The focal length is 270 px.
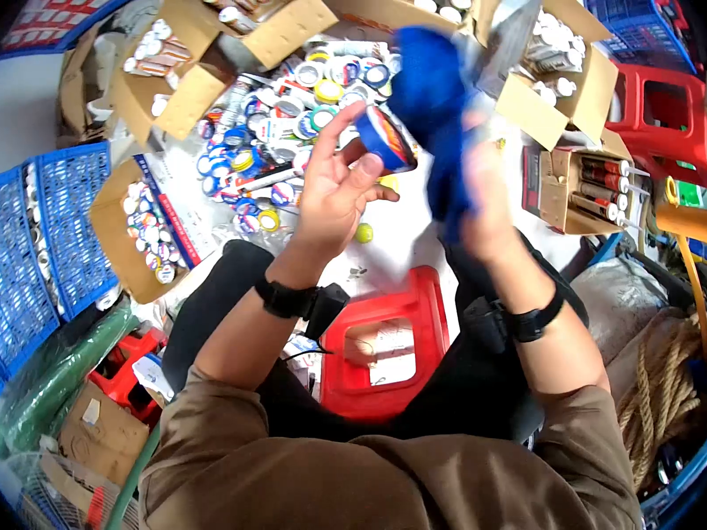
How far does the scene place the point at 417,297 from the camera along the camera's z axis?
763 mm

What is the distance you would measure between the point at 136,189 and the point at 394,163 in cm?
107.4

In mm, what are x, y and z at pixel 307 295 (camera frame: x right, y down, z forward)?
(-50, 33, 294)

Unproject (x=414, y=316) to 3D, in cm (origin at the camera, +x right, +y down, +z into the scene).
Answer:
(16.4, 13.8, 71.0)

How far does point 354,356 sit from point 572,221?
917 mm

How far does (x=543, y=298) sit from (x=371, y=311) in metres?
0.530

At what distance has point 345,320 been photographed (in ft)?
2.339

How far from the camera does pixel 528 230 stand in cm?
79.1

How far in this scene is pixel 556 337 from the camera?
0.211 metres

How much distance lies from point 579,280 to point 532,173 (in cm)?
40.3

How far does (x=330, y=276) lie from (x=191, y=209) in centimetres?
55.3

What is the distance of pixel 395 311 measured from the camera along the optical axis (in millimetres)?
720

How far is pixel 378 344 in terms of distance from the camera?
1.030m

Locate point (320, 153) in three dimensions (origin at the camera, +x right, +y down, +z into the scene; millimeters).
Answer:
(-31, -105, 240)

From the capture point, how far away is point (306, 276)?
281mm

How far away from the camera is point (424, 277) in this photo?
2.799 feet

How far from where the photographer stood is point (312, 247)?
10.36 inches

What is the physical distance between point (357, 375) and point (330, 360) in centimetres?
45.4
